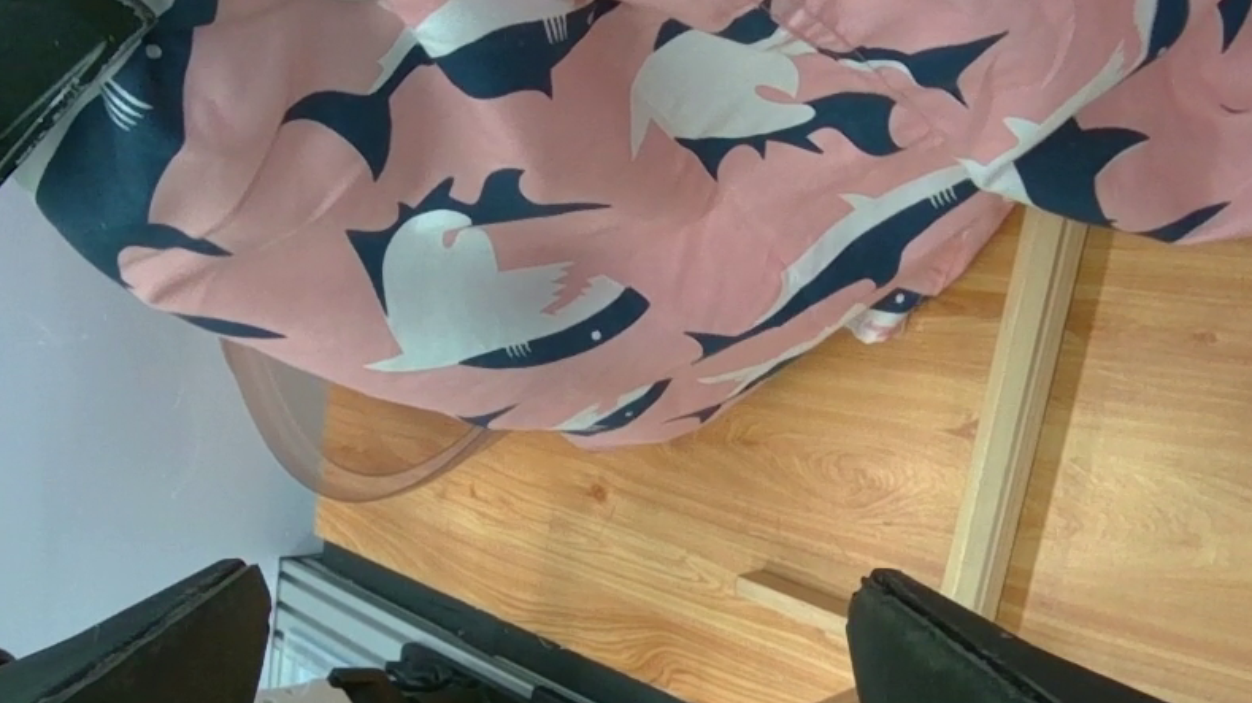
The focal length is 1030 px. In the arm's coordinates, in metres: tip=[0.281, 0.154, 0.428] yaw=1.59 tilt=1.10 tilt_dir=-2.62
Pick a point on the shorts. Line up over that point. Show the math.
Shorts: pixel (743, 97)
Where the gripper would land: (1214, 495)
Gap right in the picture ≈ -0.082 m
Gap up in the picture ≈ 0.136 m
Picture right, in the arm's axes = (cos(yaw), sin(yaw)) = (cos(1.59), sin(1.59)) = (-0.019, 1.000)
Picture up, in the arm's axes = (-sin(yaw), cos(yaw)) = (-1.000, -0.019)
Move = gap right · picture right + gap up · picture up = -0.082 · (-0.019, 1.000) + 0.136 · (-1.000, -0.019) = (-0.134, -0.085) m
New position = tip + move = (0.281, 0.154) + (-0.134, -0.085) = (0.147, 0.069) m
Length of the move = √((-0.134)² + (-0.085)²) = 0.159 m
Lined up before the move (within 0.02 m)? 0.159 ≥ 0.02, so no
